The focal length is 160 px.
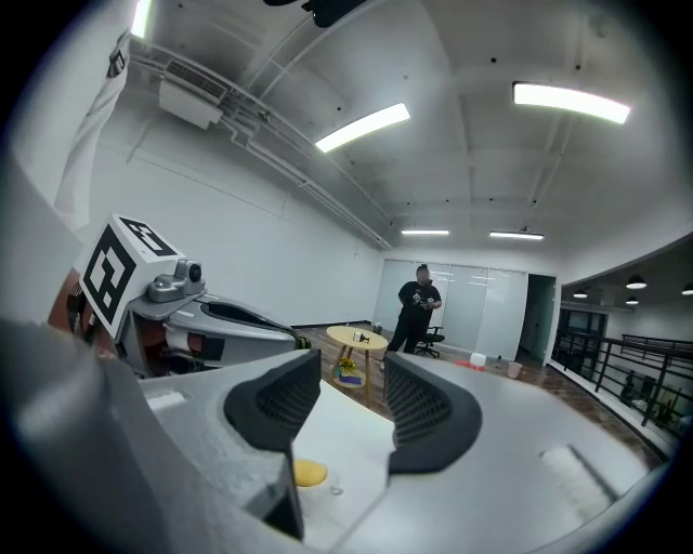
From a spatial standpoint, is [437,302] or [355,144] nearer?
[437,302]

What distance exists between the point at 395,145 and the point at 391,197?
69.49 inches

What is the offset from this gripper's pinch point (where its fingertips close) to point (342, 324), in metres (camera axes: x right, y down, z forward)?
(-0.214, 1.402, 4.379)

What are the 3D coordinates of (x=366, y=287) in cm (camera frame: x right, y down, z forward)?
(51.4, 46.4, 517.5)

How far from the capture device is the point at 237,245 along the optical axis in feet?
7.43

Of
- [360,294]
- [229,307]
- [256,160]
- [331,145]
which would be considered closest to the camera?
[229,307]

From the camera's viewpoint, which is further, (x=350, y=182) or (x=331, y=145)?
(x=350, y=182)

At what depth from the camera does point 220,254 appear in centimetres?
207.6

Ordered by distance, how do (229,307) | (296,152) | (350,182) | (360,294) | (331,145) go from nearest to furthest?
(229,307) → (331,145) → (296,152) → (350,182) → (360,294)

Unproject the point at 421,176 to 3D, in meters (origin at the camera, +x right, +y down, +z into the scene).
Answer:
(1.542, -2.082, 3.073)

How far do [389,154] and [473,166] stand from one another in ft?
5.37

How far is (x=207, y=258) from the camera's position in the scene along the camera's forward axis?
1.93 meters

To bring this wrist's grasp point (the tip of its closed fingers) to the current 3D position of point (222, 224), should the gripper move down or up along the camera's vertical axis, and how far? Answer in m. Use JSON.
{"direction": "up", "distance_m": 0.783}

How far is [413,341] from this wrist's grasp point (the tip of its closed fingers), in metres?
2.71

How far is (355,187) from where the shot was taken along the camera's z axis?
148.85 inches

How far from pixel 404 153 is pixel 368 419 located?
3586mm

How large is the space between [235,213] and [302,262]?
1.55 metres

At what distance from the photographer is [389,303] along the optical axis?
17.109 ft

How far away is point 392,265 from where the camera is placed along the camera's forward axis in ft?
17.89

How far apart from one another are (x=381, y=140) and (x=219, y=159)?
2697 millimetres

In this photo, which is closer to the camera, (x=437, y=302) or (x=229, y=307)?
(x=229, y=307)

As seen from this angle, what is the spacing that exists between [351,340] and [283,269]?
2158 millimetres

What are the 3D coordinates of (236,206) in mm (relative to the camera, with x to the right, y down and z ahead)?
(-1791, -1051, 2156)

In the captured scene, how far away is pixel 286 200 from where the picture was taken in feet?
9.21

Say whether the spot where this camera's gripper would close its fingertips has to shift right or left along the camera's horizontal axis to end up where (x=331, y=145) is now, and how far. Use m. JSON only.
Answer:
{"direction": "left", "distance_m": 0.223}

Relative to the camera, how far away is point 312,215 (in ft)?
10.88

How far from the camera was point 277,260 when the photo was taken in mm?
2844
